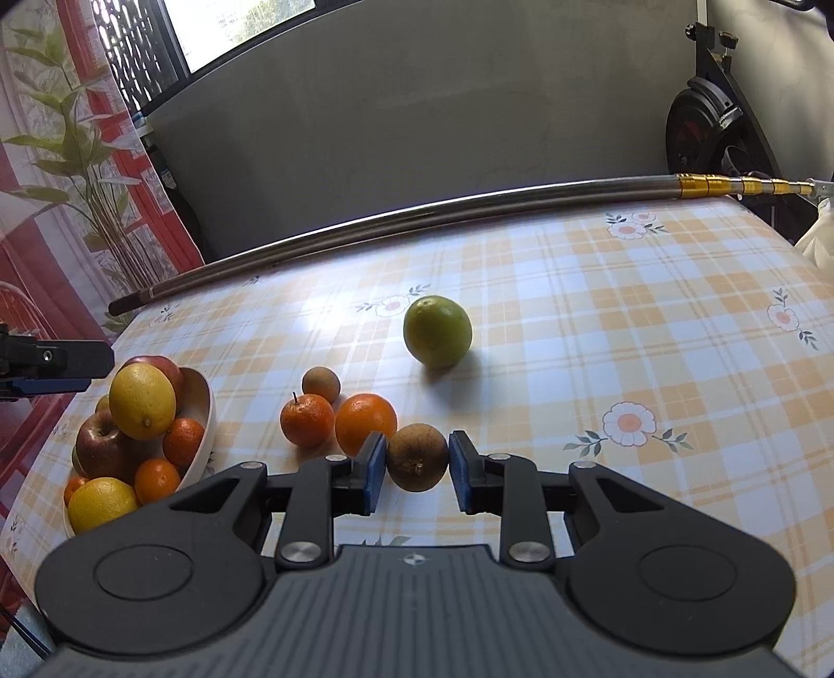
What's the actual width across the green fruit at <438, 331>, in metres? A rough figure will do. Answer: I'd estimate 0.05 m.
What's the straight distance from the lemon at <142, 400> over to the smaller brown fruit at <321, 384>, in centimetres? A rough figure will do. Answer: It's about 13 cm.
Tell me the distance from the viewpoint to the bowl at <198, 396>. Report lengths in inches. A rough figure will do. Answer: I'd say 12 in.
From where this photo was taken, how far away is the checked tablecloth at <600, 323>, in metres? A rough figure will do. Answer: The checked tablecloth at <600, 323> sits about 0.25 m away.
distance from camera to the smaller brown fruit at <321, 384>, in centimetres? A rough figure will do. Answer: 26 cm.
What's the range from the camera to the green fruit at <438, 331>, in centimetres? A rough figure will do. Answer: Approximately 24 cm.
